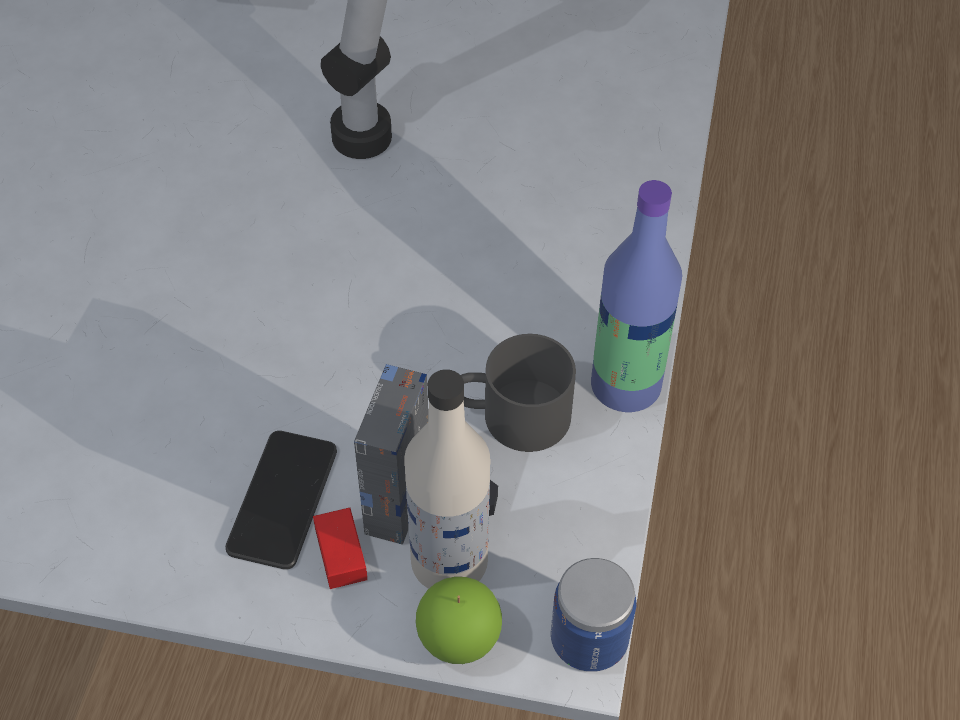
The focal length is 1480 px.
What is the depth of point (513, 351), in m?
1.538
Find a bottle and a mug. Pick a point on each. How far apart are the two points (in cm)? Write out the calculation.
Bottle: pixel (637, 308), depth: about 142.4 cm
Mug: pixel (529, 382), depth: about 158.4 cm
Gap in the image plane: about 12.3 cm
Depth gap = 158.4 - 142.4 = 16.0 cm
Distance = sqrt(gap in the image plane^2 + depth gap^2) = sqrt(12.3^2 + 16.0^2) = 20.2 cm
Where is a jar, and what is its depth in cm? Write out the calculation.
Location: (593, 614)
Opposite edges: (587, 670), (599, 558)
Apparent size = sqrt((599 - 587)^2 + (670 - 558)^2) = 113 px
True size: about 10.9 cm
Distance = focal length * true size / apparent size = 1480 * 10.9 / 113 = 142.8 cm
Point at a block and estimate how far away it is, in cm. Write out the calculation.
Location: (340, 548)
Opposite edges: (331, 512), (349, 584)
Apparent size = sqrt((349 - 331)^2 + (584 - 512)^2) = 74 px
True size: about 7.4 cm
Distance = focal length * true size / apparent size = 1480 * 7.4 / 74 = 148.0 cm
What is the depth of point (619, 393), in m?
1.542
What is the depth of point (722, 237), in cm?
283.6
